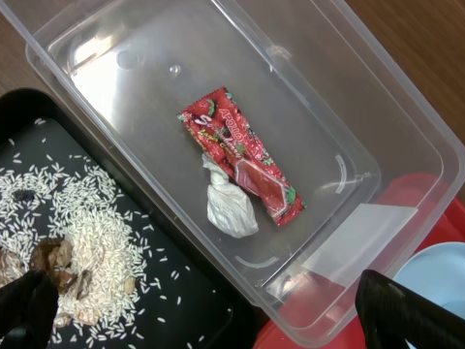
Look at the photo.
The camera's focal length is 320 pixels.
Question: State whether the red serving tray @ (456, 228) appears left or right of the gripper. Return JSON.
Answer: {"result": "right"}

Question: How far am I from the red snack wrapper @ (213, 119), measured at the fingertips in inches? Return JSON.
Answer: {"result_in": 8.0}

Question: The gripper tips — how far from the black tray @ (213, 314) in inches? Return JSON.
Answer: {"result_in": 8.0}

